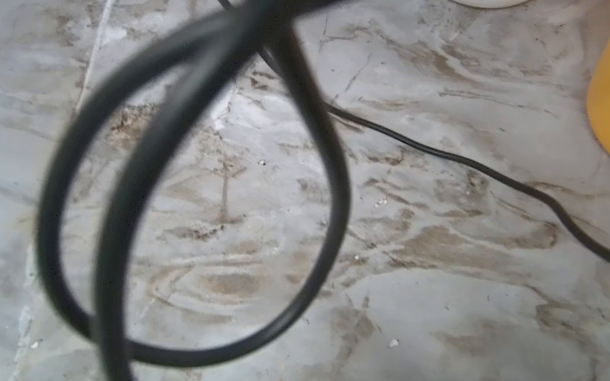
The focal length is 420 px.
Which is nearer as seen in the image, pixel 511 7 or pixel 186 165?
pixel 186 165

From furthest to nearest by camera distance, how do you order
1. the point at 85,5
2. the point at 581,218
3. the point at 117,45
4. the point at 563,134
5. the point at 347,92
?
the point at 85,5
the point at 117,45
the point at 347,92
the point at 563,134
the point at 581,218

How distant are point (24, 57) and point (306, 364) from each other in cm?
27.0

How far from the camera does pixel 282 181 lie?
0.208 metres

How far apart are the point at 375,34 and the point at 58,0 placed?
0.239 metres

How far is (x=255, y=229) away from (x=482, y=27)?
0.169 m

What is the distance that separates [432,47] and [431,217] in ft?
0.335

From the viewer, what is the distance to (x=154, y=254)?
0.199 m

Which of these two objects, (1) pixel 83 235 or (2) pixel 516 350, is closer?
(2) pixel 516 350

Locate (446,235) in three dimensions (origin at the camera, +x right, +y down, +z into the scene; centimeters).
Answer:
(6.2, 1.8, 18.3)

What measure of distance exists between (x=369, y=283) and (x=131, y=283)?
4.25 inches

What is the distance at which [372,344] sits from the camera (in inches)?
6.54

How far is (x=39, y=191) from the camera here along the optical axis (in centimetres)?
22.6

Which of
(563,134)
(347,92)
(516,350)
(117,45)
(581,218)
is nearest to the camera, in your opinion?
(516,350)

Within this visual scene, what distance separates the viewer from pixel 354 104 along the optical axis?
225 millimetres

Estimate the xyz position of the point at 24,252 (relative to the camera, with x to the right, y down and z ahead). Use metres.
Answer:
(-0.139, 0.028, 0.209)

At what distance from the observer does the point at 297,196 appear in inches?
7.98

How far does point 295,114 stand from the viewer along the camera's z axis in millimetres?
228

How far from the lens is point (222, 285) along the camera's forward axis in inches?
7.33

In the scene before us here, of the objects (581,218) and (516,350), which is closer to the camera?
(516,350)

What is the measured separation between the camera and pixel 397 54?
0.783ft

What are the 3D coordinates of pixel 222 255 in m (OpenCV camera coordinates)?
(-0.038, 0.028, 0.193)
